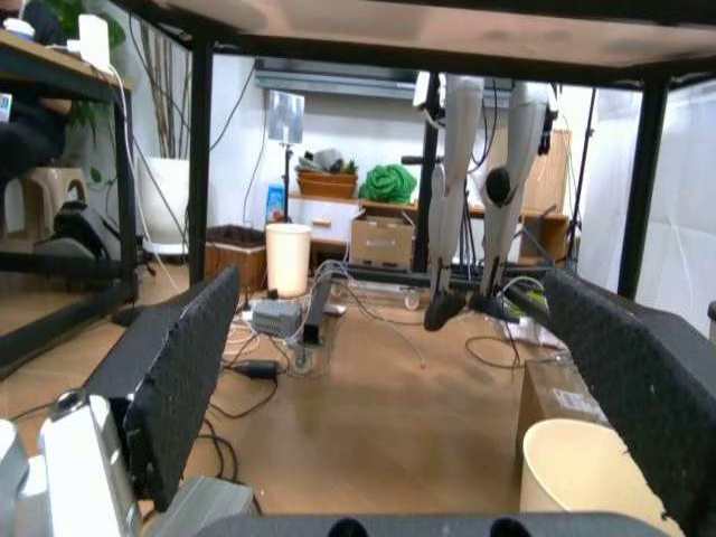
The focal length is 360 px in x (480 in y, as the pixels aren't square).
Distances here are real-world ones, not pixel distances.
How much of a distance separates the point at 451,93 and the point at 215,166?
211.9cm

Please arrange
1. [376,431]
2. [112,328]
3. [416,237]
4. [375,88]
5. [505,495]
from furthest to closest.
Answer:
[375,88] → [416,237] → [112,328] → [376,431] → [505,495]

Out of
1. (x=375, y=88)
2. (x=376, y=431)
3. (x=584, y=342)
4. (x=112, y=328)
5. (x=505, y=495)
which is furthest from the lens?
(x=375, y=88)

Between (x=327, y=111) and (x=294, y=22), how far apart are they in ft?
6.141

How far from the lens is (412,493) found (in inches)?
32.85

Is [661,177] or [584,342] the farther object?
[661,177]

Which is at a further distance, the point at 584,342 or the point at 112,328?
the point at 112,328

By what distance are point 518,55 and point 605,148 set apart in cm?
155.5

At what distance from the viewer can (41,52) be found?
3.674ft

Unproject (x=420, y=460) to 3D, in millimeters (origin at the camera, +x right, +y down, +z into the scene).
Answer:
(165, 366, 939)

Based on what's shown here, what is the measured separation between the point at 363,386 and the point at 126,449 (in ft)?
3.920

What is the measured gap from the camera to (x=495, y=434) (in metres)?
1.064

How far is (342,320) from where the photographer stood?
1.754m

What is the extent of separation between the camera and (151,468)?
3.10 inches

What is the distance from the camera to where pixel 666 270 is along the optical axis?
1607 mm

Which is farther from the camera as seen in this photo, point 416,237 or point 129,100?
point 416,237

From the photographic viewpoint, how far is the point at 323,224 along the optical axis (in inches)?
94.08

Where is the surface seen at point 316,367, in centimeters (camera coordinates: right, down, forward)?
(-14.8, 26.0, 132.4)

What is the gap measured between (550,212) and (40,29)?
2.942 m

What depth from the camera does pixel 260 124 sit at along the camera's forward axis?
2.639m

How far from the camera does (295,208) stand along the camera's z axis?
2.389 metres

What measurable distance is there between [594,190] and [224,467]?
2.268 metres

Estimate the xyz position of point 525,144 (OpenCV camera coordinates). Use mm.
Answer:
(543, -307, 1164)
